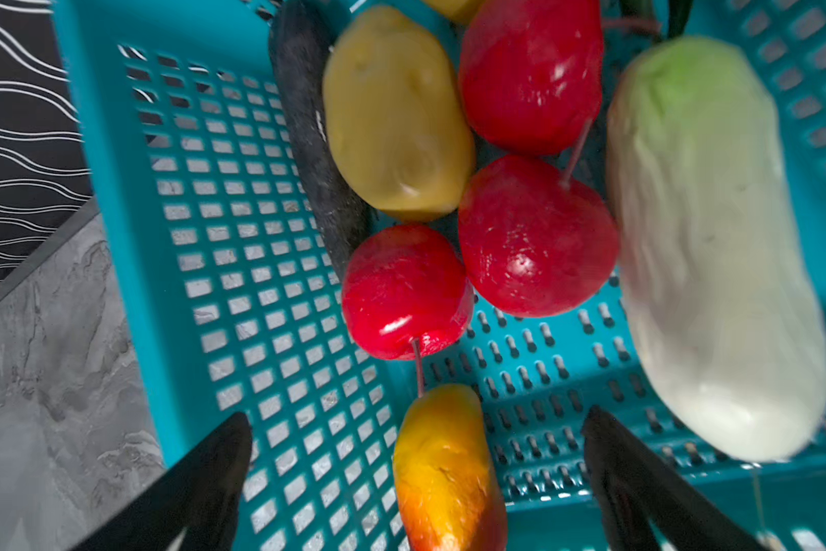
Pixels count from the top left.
how far forward along the approach axis is the cucumber @ (307,113) relative to the finger tips
[metres] Answer in a sentence.
Answer:
The remaining forward travel before the fingers are even with the cucumber @ (307,113) is 0.125 metres.
How far does the arm still need to advance before the fingertips are even with the potato @ (395,113) (metres)? Answer in a sentence.
Answer:
Only counting the approach direction, the potato @ (395,113) is forward of the fingertip plane by 0.084 metres.
how far left right up down to get on the potato @ (395,113)
[metres] Answer in a sentence.
Answer:
The lateral and vertical move bringing the gripper in line with the potato @ (395,113) is 0.008 metres left and 0.066 metres up.
Which horizontal and vertical shift centers the end effector on the teal basket @ (122,150) (metres)? Answer in a sentence.
Answer:
Aligning the claw with the teal basket @ (122,150) in the end effector's frame takes 0.117 metres left and 0.054 metres up.
Work out how far the gripper fingertips are from the radish @ (710,235). [metres] Answer in a sentence.
Answer:
From the fingertips, the distance to the radish @ (710,235) comes to 0.103 metres.
lateral/vertical alignment correction for the cucumber @ (307,113)
[metres] Answer in a sentence.
Answer:
To point right at the cucumber @ (307,113), I need to shift 0.056 metres left and 0.060 metres up.
Give the along-axis distance from the fingertip plane to the teal basket @ (122,150). [metres] Answer in a sentence.
Answer:
Projected onto the approach axis, the distance from the fingertips to the teal basket @ (122,150) comes to 0.076 metres.
